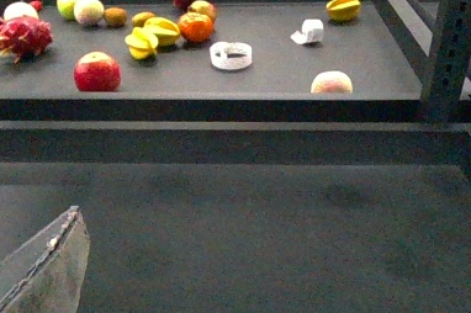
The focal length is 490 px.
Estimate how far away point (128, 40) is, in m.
1.178
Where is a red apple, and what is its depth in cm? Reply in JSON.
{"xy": [98, 69], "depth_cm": 100.2}
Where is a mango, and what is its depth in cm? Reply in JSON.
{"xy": [332, 83], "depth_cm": 95.0}
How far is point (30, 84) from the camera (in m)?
1.076
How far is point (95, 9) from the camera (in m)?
1.344
